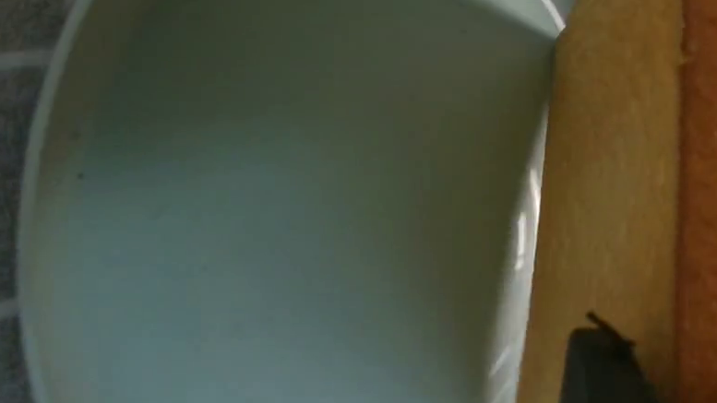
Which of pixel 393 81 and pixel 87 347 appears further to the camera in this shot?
pixel 393 81

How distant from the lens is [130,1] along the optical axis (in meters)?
0.138

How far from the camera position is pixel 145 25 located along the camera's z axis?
14.0 centimetres

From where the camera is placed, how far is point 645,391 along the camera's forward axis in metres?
0.096

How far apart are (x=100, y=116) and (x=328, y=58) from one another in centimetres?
4.8

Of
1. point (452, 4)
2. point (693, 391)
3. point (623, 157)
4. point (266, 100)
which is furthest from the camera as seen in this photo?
point (452, 4)

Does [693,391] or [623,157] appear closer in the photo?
[693,391]

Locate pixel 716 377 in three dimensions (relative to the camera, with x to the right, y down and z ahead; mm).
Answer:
(41, 20, 95)

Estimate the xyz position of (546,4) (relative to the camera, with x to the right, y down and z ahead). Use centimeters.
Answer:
(4.7, -4.9, 20.5)

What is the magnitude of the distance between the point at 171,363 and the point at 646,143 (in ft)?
0.287

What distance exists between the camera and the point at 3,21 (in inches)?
5.04

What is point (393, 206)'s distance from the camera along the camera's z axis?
17.9 centimetres

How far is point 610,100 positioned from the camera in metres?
0.140

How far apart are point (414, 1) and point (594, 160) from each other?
57 millimetres

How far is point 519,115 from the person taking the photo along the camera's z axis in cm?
20.2

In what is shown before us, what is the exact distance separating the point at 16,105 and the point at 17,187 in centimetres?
1.3

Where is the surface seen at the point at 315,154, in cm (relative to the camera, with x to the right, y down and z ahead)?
(-0.8, -0.9, 16.3)

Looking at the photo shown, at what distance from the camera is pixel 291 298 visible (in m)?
0.162

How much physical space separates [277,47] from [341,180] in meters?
0.030

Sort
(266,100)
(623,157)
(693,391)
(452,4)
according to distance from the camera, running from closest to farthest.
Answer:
(693,391)
(623,157)
(266,100)
(452,4)

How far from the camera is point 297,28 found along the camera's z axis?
0.159m

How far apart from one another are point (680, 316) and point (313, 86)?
8.8cm
